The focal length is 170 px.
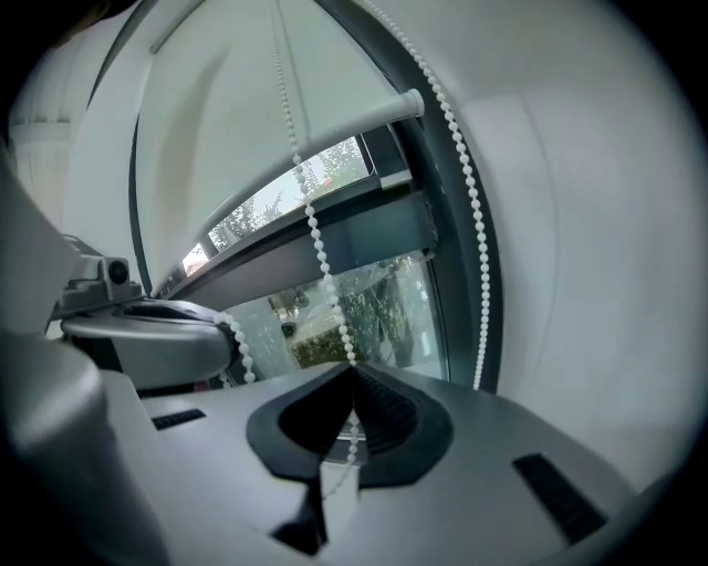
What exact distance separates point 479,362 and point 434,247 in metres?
0.14

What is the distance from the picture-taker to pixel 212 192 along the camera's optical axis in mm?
152

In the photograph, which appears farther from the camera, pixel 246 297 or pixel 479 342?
pixel 246 297

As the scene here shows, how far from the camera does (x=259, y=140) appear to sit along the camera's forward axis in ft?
0.40

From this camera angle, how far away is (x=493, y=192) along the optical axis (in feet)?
0.32

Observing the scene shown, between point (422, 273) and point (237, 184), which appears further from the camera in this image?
point (422, 273)

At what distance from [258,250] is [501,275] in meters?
0.29

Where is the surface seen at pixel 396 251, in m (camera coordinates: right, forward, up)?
(0.049, 0.187, 0.033)

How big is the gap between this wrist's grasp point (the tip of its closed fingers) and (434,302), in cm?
23.1

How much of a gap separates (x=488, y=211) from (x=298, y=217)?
191 mm

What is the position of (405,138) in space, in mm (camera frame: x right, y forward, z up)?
(54, 140, 148)

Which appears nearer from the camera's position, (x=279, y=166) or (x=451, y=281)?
(x=279, y=166)

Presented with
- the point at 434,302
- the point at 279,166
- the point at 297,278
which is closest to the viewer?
the point at 279,166

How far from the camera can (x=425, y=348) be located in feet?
1.09

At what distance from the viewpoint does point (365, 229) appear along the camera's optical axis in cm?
18.7

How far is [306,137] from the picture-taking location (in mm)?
110

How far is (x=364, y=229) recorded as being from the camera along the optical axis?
18.7cm

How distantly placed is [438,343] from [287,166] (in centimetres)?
37.5

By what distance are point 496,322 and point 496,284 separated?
38mm

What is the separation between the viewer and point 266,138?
12.1 cm

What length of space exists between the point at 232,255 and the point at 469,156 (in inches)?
12.17

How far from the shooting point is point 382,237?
18.6cm

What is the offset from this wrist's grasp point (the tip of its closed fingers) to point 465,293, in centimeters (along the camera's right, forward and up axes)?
(11.1, 3.2, 4.0)

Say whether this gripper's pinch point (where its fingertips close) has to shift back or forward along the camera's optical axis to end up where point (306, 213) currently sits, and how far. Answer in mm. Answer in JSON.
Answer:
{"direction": "forward", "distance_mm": 69}

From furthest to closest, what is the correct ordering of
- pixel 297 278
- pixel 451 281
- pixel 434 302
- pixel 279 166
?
pixel 434 302, pixel 297 278, pixel 451 281, pixel 279 166

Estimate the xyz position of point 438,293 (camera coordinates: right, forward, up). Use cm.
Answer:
(14.0, 25.9, -2.3)

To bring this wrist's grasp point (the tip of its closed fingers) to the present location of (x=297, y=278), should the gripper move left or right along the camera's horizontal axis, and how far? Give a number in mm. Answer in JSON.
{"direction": "left", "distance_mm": 71}
